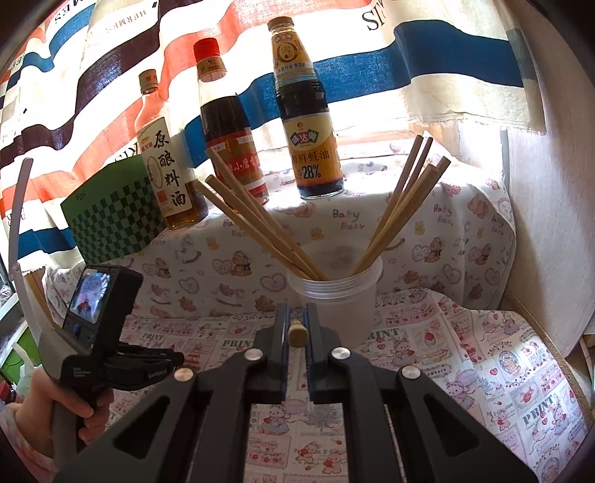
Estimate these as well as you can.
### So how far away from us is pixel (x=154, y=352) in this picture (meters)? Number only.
0.211

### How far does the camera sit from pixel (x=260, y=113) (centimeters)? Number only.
26.3

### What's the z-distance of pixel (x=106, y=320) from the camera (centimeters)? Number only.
12.2

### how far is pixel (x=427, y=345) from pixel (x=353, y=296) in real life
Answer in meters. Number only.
0.116

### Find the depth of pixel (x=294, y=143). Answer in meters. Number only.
0.239

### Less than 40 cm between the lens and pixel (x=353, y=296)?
yes

